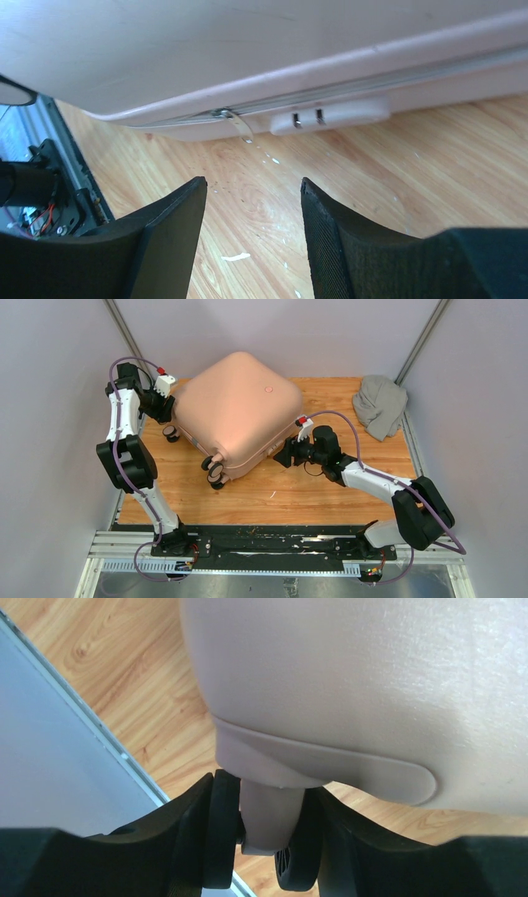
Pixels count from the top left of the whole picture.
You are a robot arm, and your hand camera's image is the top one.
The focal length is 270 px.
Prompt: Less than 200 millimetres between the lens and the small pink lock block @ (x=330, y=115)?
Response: Yep.

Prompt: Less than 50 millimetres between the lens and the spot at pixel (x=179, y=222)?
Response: Nope.

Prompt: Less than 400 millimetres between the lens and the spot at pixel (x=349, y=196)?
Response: Yep.

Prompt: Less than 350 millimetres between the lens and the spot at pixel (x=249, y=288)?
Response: Yep.

